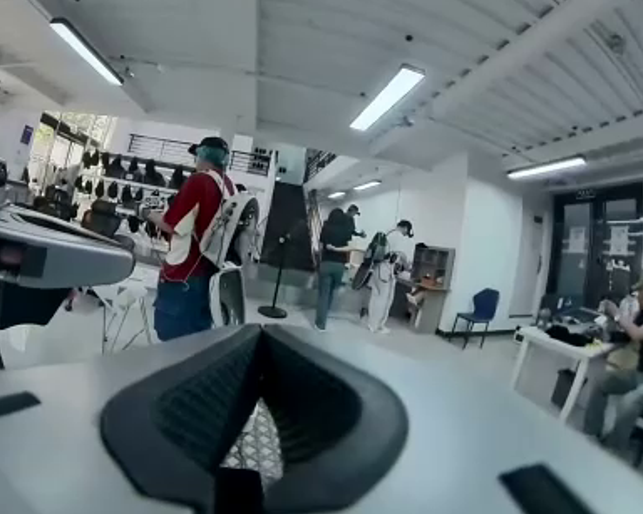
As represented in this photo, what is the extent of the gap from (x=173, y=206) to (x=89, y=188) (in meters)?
3.08

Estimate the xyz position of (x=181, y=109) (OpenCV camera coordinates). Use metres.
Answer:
(-2.218, -2.369, 3.193)

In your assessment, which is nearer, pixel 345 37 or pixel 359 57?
pixel 345 37

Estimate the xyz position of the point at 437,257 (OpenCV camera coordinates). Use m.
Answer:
(1.771, 0.040, 3.880)

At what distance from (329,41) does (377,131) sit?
6.437 ft

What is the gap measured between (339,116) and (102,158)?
3581 mm

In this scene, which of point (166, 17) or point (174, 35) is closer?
point (166, 17)

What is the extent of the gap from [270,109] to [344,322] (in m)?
3.24

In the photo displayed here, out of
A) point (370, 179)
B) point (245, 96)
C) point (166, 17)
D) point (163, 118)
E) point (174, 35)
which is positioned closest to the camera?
point (166, 17)

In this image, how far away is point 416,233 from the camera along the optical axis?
447.9cm

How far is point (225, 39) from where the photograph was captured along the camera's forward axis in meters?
1.65

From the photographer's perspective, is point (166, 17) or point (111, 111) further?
point (111, 111)

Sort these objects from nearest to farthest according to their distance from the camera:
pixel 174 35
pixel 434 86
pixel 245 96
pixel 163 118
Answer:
pixel 174 35 → pixel 434 86 → pixel 245 96 → pixel 163 118

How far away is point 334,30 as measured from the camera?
5.174ft

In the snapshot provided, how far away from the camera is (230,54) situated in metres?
1.88

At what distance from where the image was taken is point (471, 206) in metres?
3.57

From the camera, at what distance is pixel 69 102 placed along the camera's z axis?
100.93 inches

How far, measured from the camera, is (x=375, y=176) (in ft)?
17.11

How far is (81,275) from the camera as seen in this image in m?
0.11

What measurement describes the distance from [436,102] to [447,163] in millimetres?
1698

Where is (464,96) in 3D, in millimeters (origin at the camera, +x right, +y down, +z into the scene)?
(1427, -1402, 2000)

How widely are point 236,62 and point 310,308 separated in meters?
3.54

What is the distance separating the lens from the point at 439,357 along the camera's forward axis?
293.1 cm
